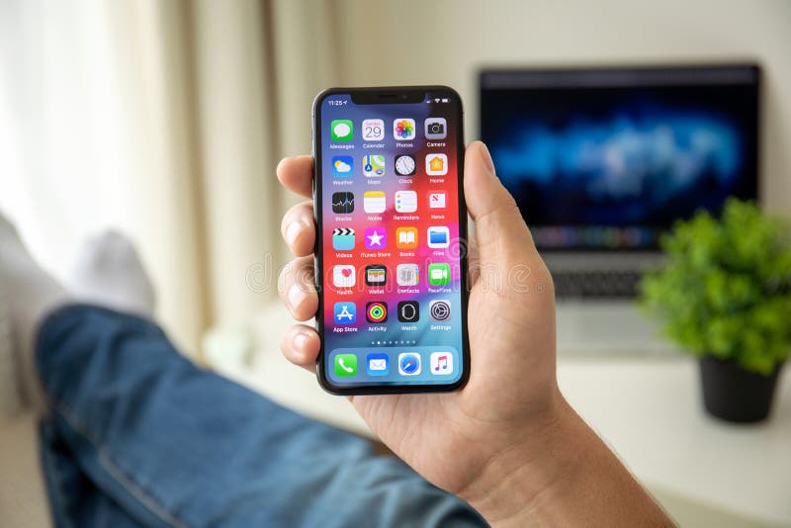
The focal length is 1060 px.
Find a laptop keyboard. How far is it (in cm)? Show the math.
Location: (596, 284)
Opposite edges: (555, 284), (637, 284)
Size in pixels = 637 - 555 = 82 px
True size: about 8.6 cm
Depth = focal length * true size / size in pixels = 1060 * 8.6 / 82 = 111.2 cm
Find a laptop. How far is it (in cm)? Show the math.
Location: (617, 175)
Opposite edges: (560, 349), (668, 66)
Size in pixels = sqrt((668 - 560)^2 + (349 - 66)^2) = 303 px
True size: about 32.5 cm
Depth = focal length * true size / size in pixels = 1060 * 32.5 / 303 = 113.7 cm
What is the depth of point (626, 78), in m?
1.147
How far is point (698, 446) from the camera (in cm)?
80.9
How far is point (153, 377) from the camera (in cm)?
77.3
